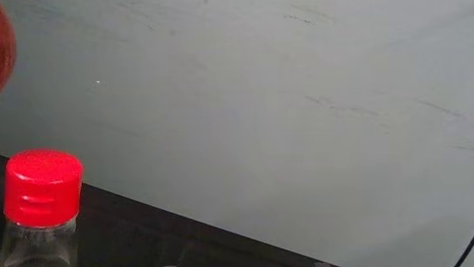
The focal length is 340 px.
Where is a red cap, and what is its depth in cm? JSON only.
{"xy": [42, 177], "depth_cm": 13.2}
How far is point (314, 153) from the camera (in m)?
0.678
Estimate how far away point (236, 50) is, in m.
0.632
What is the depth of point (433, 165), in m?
0.647
